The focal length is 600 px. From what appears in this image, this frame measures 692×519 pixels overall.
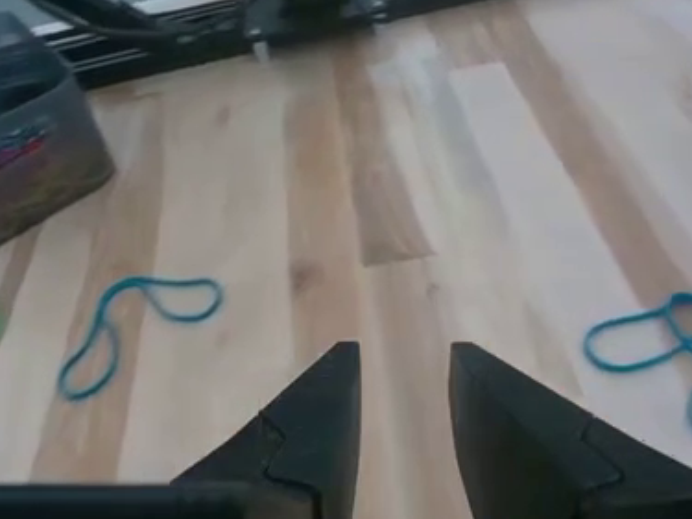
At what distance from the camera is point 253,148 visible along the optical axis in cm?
44.4

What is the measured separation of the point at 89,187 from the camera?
43.4cm

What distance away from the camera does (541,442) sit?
6.8 cm

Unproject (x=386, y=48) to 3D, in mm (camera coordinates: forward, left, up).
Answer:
(507, -34, 179)

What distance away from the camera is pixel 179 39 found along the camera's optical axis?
54.2cm

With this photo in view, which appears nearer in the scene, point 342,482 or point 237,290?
point 342,482

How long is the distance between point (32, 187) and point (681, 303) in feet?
1.312

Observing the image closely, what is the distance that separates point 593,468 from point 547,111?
384mm

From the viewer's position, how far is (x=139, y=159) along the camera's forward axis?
46.2cm

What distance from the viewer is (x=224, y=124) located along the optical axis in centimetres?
47.3

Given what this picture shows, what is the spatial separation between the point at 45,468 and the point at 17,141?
0.692ft

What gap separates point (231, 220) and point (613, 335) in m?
0.238

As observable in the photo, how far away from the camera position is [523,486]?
72mm

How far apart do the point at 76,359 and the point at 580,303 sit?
0.900 ft

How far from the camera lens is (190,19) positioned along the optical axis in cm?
57.3

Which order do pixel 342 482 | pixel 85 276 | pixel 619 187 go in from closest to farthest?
pixel 342 482
pixel 619 187
pixel 85 276

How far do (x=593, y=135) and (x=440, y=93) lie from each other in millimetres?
119

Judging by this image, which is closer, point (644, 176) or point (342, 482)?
point (342, 482)

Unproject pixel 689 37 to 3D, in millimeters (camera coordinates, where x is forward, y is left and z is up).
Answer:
(437, -254, 164)

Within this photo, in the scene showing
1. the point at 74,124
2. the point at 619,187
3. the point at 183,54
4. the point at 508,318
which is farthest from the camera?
the point at 183,54

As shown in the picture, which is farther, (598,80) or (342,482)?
(598,80)

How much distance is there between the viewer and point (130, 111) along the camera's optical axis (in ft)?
1.687

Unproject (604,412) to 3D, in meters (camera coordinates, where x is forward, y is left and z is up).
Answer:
(0.258, -0.112, -0.067)
